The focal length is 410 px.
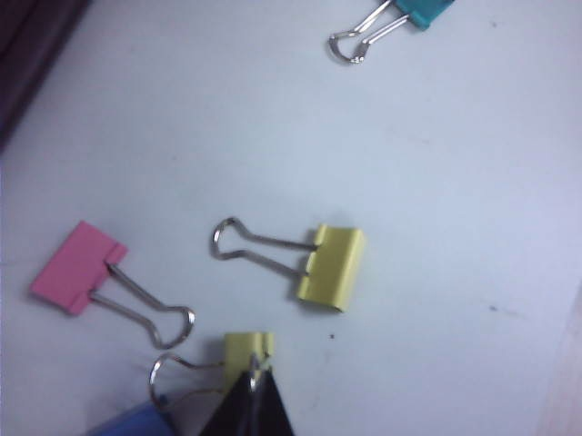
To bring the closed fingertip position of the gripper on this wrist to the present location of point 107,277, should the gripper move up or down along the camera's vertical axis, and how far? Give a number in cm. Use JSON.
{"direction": "up", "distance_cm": 1.9}

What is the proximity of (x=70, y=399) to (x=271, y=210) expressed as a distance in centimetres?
8.4

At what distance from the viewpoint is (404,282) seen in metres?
0.136

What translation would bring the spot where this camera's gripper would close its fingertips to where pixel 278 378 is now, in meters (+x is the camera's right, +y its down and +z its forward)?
(0.003, 0.011, 0.032)

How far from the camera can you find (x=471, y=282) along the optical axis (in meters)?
0.136

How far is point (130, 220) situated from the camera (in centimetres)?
14.0

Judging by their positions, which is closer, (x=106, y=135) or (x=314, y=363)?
(x=314, y=363)

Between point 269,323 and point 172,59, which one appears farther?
point 172,59

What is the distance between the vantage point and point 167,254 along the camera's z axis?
13.7 centimetres

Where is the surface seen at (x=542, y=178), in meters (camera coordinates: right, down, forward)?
(0.086, -0.014, 0.147)

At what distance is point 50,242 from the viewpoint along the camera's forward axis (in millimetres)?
138

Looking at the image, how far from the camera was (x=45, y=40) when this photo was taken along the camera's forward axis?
0.147 metres

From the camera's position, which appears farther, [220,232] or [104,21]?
[104,21]

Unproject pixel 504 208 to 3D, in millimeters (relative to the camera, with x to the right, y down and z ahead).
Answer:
(71, -4, 144)

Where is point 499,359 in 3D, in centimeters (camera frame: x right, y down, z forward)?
(6.3, 4.4, 13.0)

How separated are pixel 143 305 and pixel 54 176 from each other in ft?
0.185

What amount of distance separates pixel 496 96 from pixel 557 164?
3.3cm

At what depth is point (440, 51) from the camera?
0.160 meters

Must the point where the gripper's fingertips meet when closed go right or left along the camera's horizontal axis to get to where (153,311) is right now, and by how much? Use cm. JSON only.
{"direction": "left", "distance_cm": 3.7}

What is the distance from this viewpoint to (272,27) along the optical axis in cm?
16.2

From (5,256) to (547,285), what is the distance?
0.586 feet

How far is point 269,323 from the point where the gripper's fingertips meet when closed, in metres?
0.037

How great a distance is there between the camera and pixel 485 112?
0.504ft

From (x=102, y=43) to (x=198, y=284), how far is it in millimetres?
102

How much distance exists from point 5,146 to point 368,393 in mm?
150
